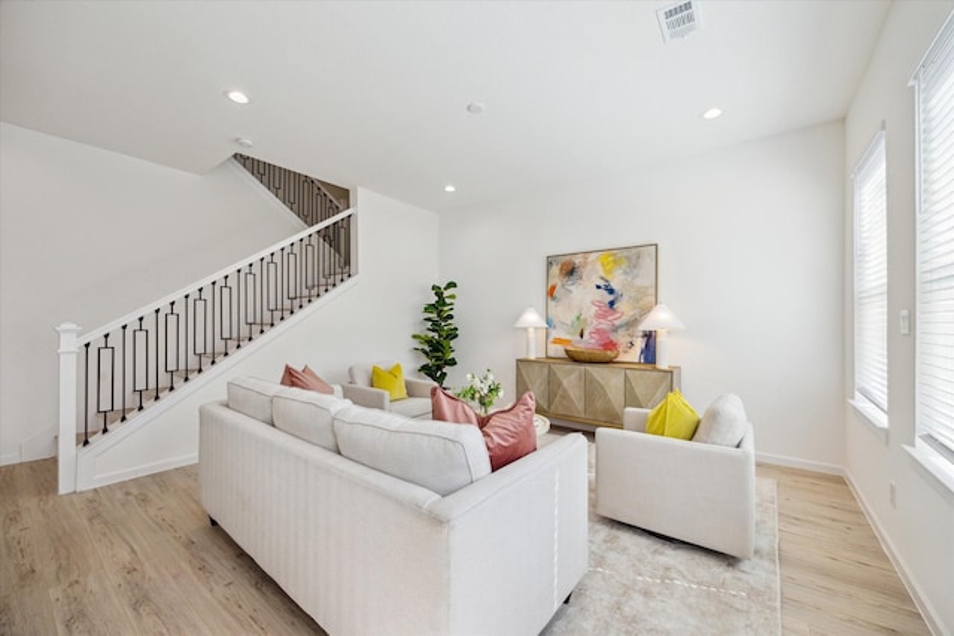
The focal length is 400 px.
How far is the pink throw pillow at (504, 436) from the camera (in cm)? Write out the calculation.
Opposite edges: (480, 431), (535, 404)
Physical size ~ 25.0 cm
Size in pixels = sqrt((535 - 480)**2 + (431 - 404)**2) = 61 px
Depth = focal length * physical size / size in pixels = 400 * 25.0 / 61 = 163.9 cm
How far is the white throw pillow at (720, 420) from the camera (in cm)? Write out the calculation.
Opposite edges: (698, 424), (748, 424)
Physical size ~ 26.8 cm
Size in pixels = 748 - 698 = 50 px
Depth = focal length * physical size / size in pixels = 400 * 26.8 / 50 = 214.4 cm
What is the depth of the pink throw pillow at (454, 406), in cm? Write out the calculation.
Opposite edges: (431, 411), (478, 418)
Physical size ~ 20.7 cm
Size in pixels = sqrt((478 - 431)**2 + (418 - 411)**2) = 48 px
Depth = focal length * physical size / size in pixels = 400 * 20.7 / 48 = 172.5 cm
